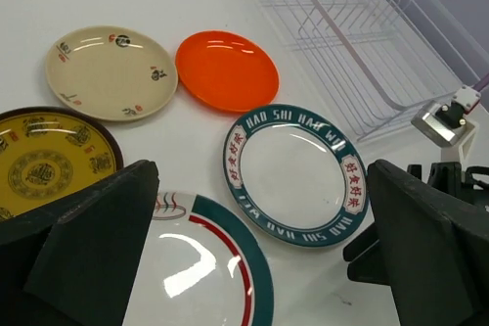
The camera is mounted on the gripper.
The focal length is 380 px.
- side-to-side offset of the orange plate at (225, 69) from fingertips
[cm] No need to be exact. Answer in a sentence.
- Compared with the fingertips, the orange plate at (225, 69) sits off to the side by 7 cm to the left.
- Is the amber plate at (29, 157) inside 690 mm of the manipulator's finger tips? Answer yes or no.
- Yes
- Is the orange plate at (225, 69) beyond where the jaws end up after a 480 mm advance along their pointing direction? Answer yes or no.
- No
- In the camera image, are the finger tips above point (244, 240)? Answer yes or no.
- Yes.
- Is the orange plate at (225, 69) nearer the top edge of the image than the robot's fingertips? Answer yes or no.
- Yes.
